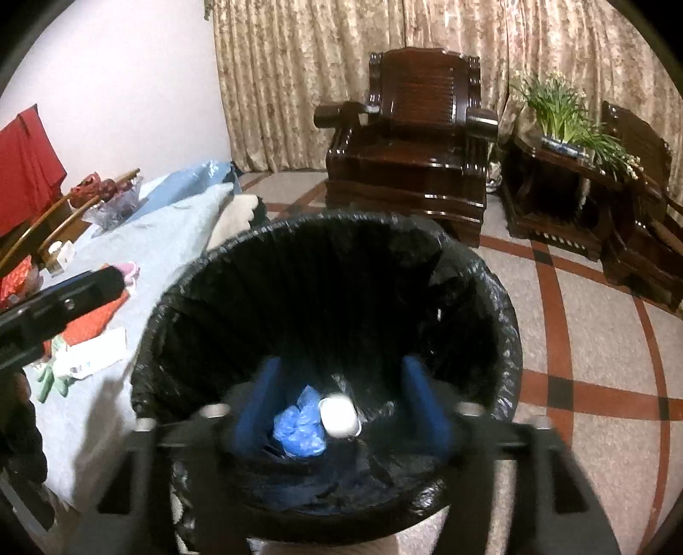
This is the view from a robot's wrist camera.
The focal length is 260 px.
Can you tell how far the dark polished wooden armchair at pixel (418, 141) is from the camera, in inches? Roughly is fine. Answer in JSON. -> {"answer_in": 54}
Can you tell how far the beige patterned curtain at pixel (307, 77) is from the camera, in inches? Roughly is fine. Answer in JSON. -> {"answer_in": 61}
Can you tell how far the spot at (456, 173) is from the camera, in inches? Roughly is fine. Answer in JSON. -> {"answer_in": 37}
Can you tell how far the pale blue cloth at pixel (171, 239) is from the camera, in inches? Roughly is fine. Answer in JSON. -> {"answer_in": 15}
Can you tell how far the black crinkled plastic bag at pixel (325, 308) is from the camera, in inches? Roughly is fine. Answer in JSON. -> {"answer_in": 15}
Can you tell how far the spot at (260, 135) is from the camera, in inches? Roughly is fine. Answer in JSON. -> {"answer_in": 80}
